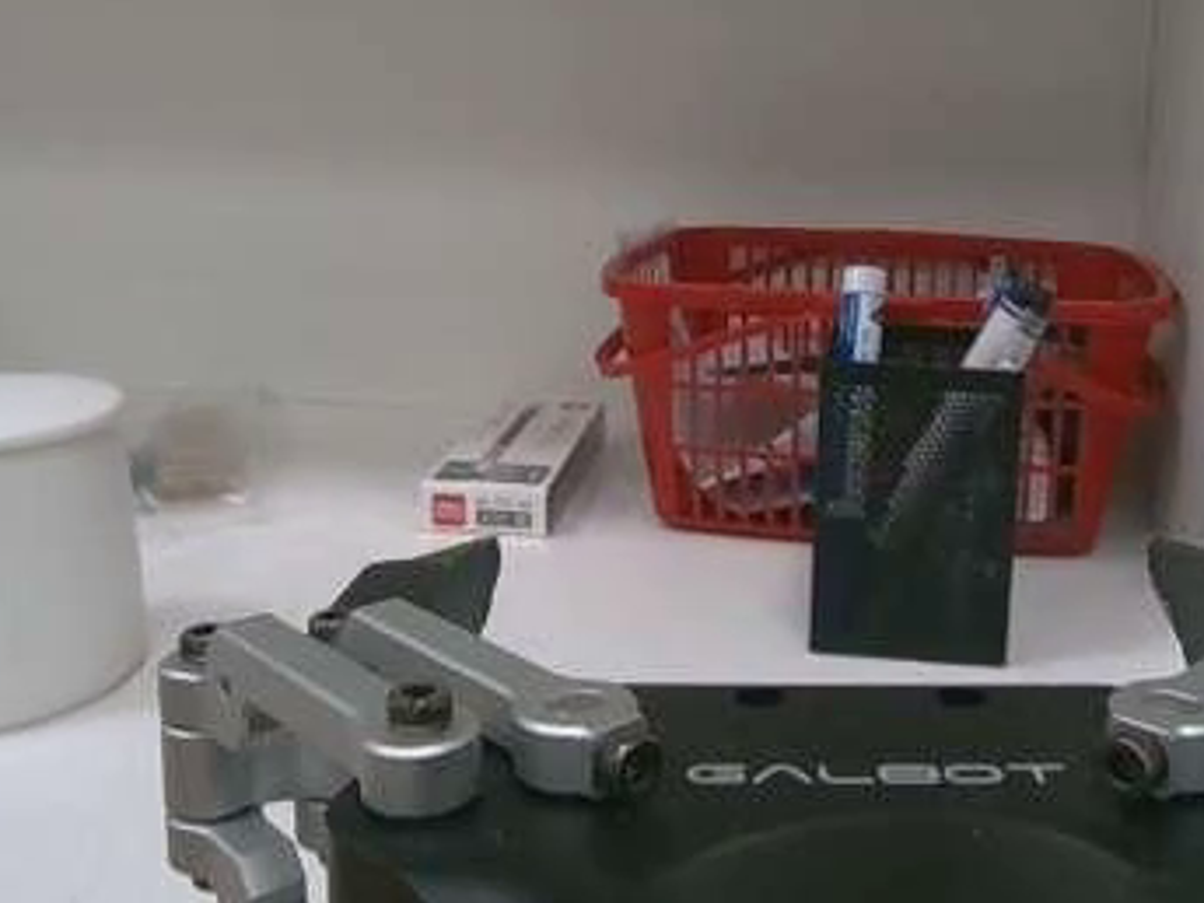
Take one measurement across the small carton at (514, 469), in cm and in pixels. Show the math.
Physical size ≈ 7.1 cm
Opposite edges: (435, 469), (586, 469)
Size in the image = 586 - 435 = 151 px
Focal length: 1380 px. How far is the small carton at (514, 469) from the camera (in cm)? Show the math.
Depth = focal length × physical size / size in the image = 1380 × 7.1 / 151 = 64.9 cm
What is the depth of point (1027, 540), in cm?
59.2
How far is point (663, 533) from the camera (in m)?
0.611
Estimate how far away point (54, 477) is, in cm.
43.0
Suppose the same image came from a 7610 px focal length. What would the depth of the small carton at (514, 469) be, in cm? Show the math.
Depth = focal length × physical size / size in the image = 7610 × 7.1 / 151 = 357.8 cm
